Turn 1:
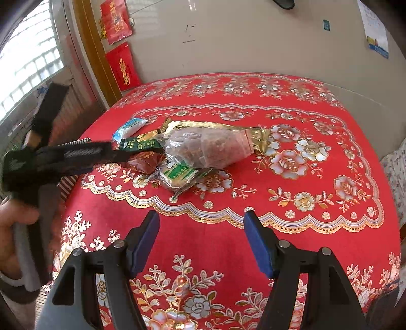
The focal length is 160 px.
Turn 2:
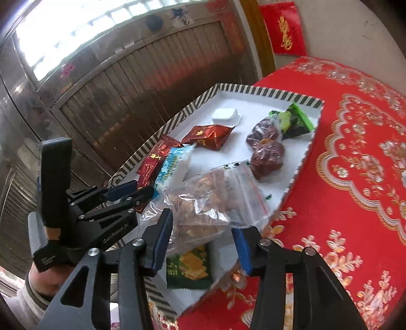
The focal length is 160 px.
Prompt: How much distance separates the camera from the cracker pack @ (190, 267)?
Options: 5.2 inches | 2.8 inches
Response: 5.2 inches

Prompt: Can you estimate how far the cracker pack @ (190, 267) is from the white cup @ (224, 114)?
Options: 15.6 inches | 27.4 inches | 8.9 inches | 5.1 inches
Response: 8.9 inches

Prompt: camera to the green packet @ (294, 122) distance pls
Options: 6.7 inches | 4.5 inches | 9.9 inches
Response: 6.7 inches

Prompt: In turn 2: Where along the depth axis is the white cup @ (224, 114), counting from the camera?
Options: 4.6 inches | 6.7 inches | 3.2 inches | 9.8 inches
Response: 9.8 inches

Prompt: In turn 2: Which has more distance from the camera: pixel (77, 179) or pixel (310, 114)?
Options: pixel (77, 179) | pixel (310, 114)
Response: pixel (77, 179)

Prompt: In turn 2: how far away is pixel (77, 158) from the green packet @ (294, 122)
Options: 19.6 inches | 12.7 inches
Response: 19.6 inches

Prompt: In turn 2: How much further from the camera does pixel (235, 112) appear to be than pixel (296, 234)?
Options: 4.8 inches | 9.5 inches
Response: 4.8 inches

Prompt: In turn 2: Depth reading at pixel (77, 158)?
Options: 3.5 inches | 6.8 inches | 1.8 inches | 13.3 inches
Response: 13.3 inches

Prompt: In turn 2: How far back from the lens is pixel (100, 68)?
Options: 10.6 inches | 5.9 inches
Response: 10.6 inches

